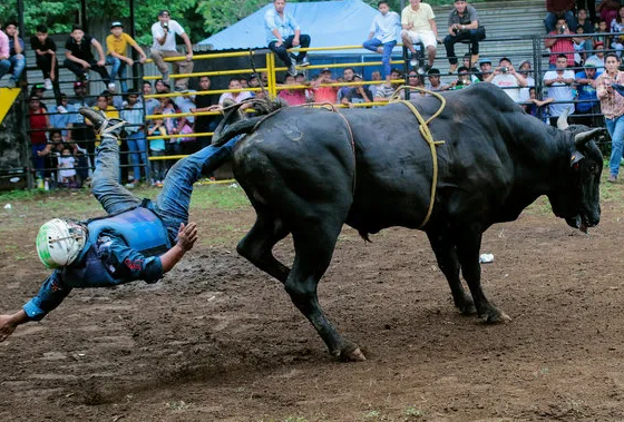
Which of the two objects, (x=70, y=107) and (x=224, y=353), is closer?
(x=224, y=353)

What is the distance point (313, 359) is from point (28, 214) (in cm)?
862

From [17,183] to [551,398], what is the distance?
14.1 metres

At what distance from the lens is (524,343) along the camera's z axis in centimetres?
627

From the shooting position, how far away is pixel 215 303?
7.99 m

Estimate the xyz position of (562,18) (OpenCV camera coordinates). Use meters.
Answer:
(4.59, -3.54, 17.27)

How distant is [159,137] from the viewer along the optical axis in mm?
16400

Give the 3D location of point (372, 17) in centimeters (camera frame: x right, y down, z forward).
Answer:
(154, -493, 2399)

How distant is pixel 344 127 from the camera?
6250 mm

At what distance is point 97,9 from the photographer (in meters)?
26.0

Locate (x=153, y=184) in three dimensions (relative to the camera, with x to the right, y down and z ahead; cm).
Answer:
(-276, -46, 1641)

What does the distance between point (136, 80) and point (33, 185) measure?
8.77 ft

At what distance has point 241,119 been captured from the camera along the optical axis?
21.6 feet

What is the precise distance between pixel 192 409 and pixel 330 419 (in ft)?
2.78

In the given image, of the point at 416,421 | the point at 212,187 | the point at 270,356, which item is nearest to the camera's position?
the point at 416,421

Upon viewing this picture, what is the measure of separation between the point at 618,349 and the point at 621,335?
34cm

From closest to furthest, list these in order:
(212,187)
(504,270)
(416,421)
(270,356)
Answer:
(416,421) → (270,356) → (504,270) → (212,187)

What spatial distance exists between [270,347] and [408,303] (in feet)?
4.90

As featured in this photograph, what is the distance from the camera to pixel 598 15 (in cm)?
1820

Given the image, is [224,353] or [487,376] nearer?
[487,376]

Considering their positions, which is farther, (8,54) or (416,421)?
(8,54)

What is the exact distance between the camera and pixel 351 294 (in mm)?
8035

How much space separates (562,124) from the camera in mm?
7943
